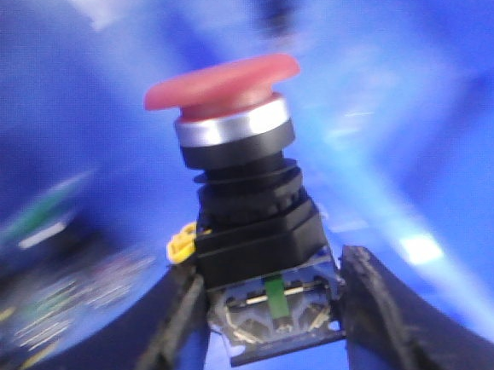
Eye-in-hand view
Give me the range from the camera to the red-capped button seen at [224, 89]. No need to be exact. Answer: The depth is 10 cm.
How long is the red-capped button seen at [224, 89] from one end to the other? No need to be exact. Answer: close to 4 cm
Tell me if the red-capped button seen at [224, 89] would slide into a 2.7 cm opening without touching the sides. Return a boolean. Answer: True
